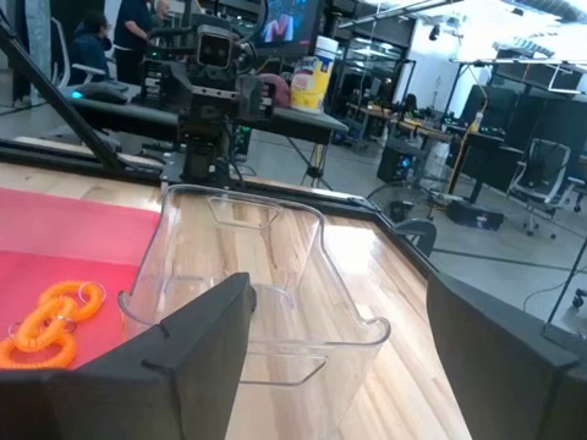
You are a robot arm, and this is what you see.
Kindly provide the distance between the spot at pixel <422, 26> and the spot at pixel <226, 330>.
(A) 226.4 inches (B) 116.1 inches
(A)

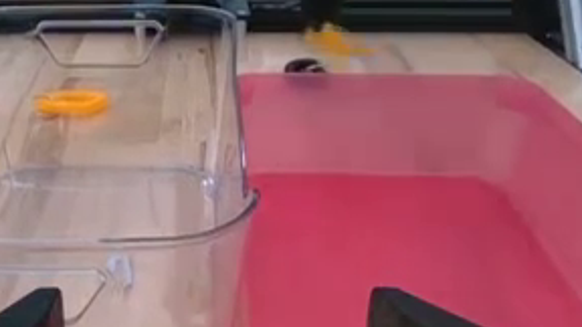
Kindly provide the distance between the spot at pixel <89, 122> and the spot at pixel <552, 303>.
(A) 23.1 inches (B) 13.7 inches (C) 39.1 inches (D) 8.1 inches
(B)

